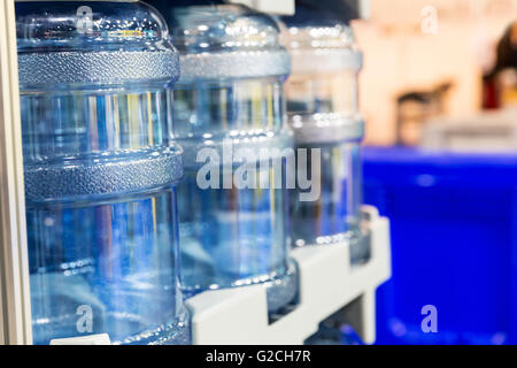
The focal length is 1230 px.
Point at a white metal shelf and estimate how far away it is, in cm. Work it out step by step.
Pixel: (314, 297)
Edges: (192, 336), (390, 262)
Apparent size = √((390 − 192)² + (336 − 262)²) = 211 px
Actual size ≈ 29.3 cm
Depth = focal length × actual size / apparent size = 1230 × 29.3 / 211 = 170.8 cm
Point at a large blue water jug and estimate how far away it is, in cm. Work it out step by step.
Pixel: (232, 135)
Edges: (223, 6), (269, 309)
Apparent size = √((269 − 223)² + (309 − 6)²) = 306 px
Actual size ≈ 39.5 cm
Depth = focal length × actual size / apparent size = 1230 × 39.5 / 306 = 158.8 cm
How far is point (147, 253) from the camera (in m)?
1.438
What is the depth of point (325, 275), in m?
1.768
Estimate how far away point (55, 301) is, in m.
1.380
